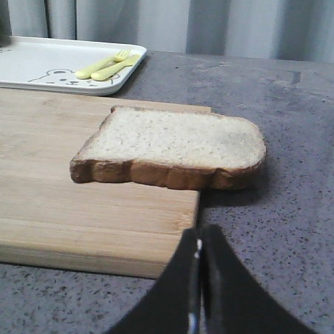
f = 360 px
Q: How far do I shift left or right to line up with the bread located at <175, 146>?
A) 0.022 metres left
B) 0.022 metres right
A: A
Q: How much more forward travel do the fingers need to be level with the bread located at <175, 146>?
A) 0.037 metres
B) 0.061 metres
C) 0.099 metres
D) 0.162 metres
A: D
